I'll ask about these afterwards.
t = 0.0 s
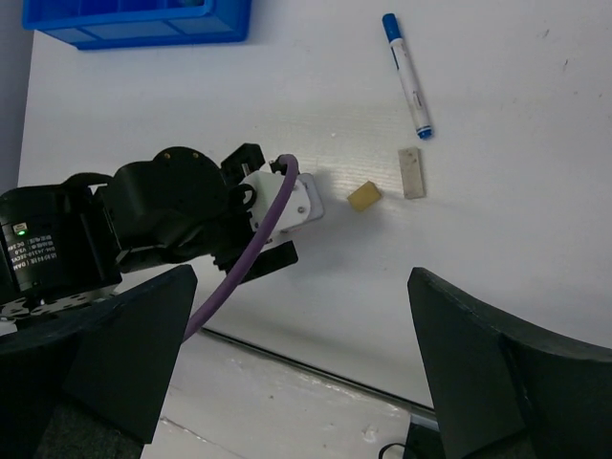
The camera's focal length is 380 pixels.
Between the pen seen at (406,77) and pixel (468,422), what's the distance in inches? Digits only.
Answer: 14.8
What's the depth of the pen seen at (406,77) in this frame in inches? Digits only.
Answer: 15.8
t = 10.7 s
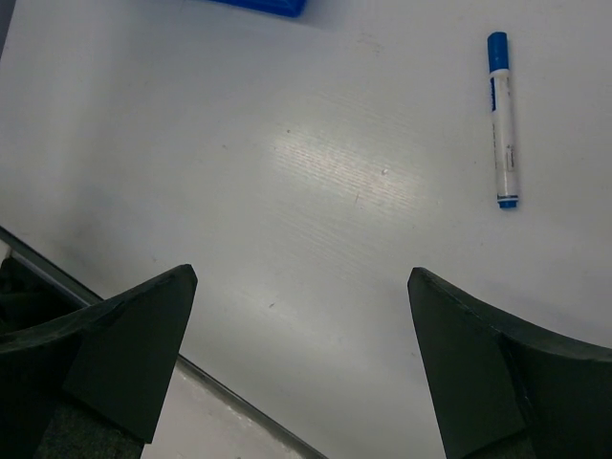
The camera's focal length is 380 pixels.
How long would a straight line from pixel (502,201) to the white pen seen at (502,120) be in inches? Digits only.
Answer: 2.6
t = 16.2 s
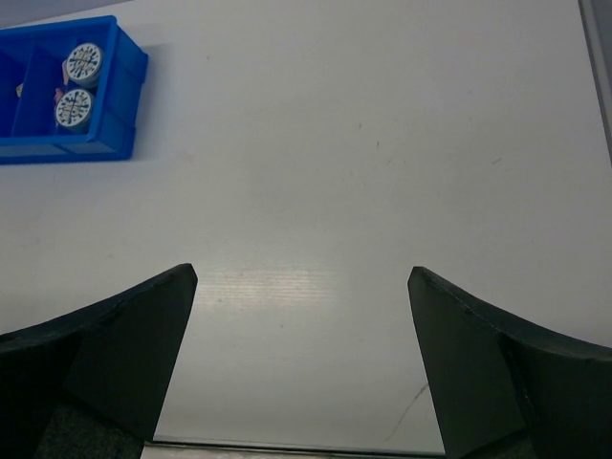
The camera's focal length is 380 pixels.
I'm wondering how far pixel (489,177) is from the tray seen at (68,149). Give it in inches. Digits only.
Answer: 22.6
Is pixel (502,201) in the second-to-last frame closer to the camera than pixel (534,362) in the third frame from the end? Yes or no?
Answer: No
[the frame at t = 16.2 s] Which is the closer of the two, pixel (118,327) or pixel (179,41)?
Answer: pixel (118,327)
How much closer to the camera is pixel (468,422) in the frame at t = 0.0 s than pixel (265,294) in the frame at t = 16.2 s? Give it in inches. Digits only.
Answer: 15.3
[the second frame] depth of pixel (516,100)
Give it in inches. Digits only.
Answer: 12.1
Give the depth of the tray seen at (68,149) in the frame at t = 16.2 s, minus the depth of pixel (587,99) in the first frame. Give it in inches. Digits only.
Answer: 7.4
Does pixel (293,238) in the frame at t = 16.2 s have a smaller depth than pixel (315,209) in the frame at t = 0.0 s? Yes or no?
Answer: No
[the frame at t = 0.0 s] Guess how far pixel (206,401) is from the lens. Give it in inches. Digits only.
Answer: 20.4
